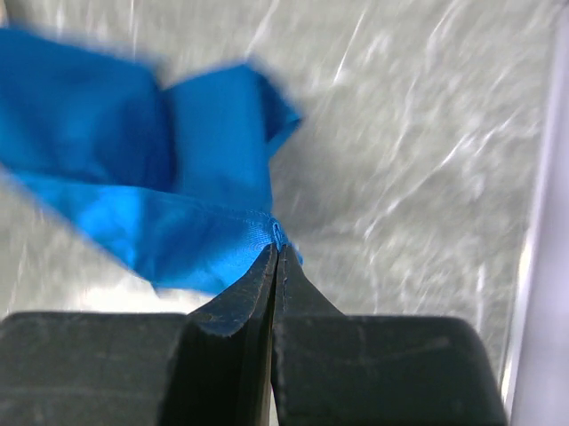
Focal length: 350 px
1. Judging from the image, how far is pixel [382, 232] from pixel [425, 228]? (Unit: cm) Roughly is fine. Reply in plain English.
Approximately 5cm.
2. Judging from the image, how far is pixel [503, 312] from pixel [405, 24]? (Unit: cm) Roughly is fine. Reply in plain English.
Approximately 38cm.
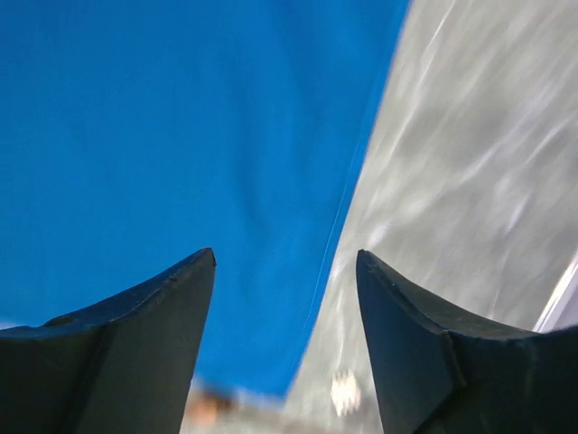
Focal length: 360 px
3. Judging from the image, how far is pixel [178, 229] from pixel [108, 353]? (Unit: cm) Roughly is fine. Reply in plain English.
Approximately 24cm.
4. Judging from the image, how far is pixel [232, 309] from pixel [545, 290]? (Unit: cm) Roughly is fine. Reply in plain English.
Approximately 27cm.
